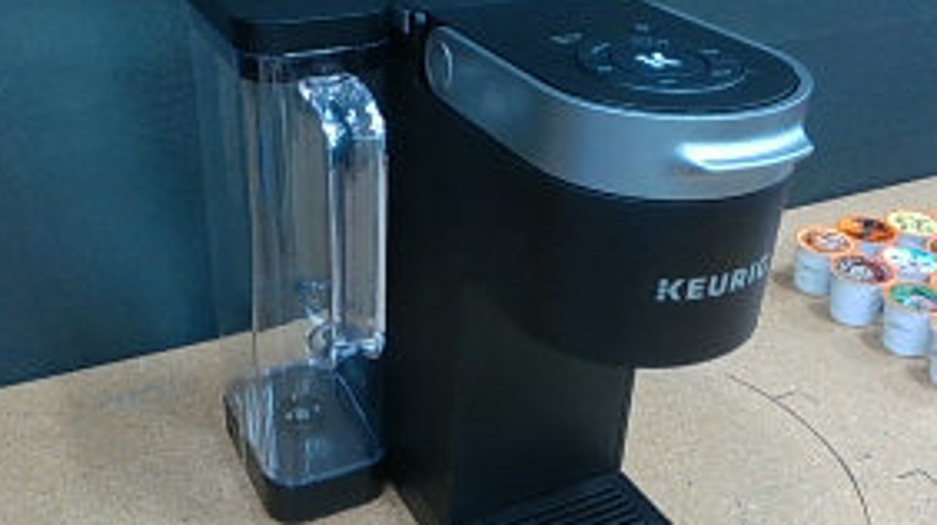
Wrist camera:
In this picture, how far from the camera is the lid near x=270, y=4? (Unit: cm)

47.6

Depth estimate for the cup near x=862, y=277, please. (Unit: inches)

31.6

